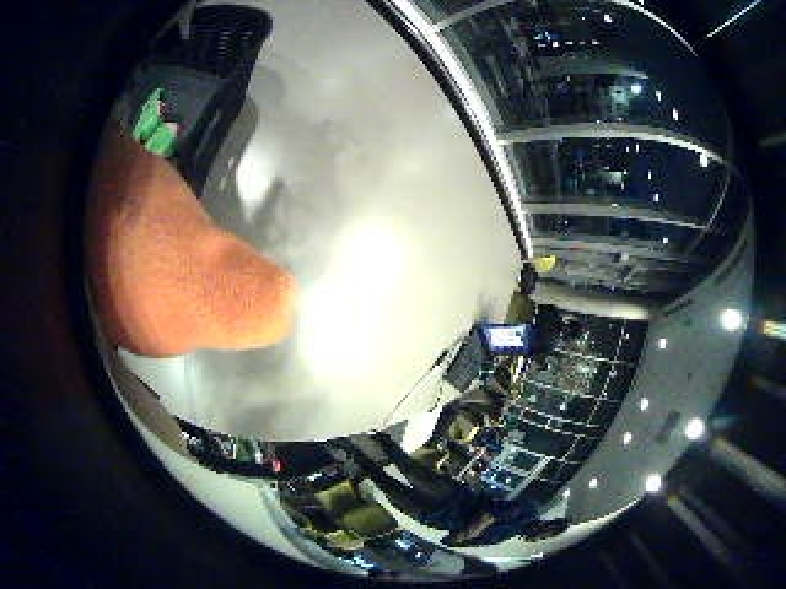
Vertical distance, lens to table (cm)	28
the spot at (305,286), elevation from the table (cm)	0
